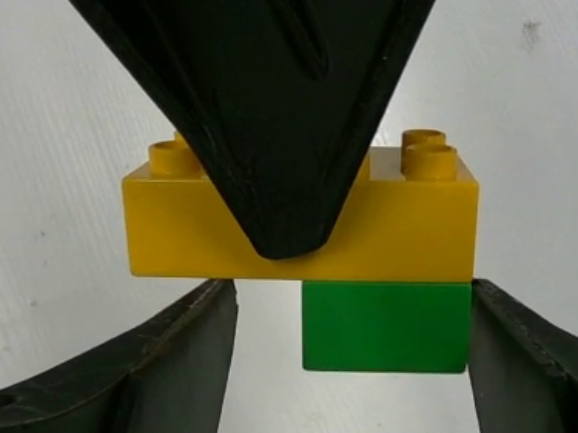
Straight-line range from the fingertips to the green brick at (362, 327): 37 millimetres.
